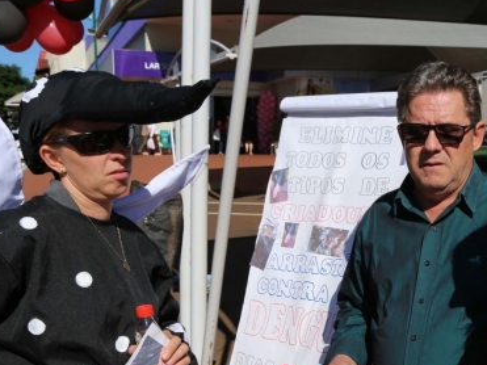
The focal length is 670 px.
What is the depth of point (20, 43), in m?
4.19
